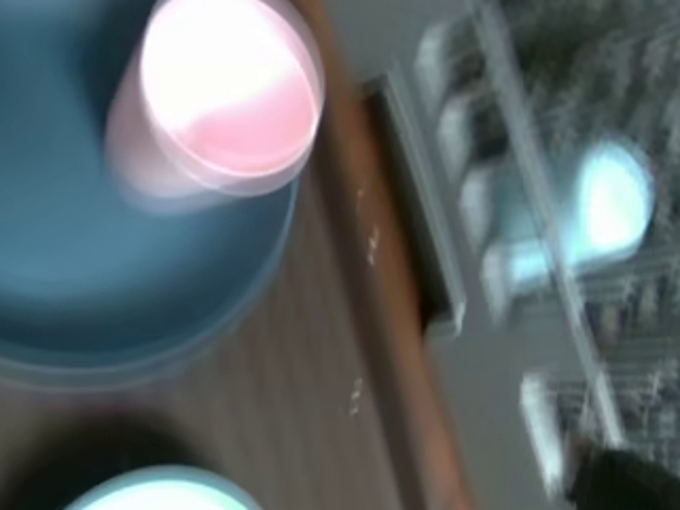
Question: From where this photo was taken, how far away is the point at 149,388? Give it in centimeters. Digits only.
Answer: 30.9

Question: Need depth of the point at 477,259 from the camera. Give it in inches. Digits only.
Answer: 14.9

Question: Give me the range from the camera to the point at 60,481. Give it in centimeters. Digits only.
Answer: 27.9

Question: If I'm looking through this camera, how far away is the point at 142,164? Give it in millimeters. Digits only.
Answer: 283

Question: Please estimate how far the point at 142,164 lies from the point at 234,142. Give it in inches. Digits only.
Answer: 1.7

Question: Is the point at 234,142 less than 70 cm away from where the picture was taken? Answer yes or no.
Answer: yes

